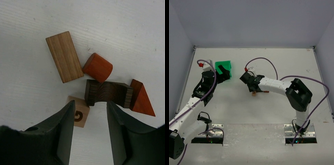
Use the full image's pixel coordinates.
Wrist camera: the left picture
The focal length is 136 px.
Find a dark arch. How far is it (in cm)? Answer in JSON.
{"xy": [108, 93], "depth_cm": 17.4}
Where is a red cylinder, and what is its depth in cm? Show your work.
Pixel: (98, 67)
Edge pixels: (87, 61), (109, 75)
Size in the image = sqrt((109 - 87)^2 + (75 - 61)^2) = 26 px
Physical size: about 3.2 cm
Distance = focal length * physical size / size in the image = 136 * 3.2 / 26 = 16.7 cm
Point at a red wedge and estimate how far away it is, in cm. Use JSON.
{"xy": [140, 98], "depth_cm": 18.0}
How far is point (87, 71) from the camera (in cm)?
16.0
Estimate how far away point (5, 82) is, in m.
0.163
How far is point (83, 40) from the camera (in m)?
0.166
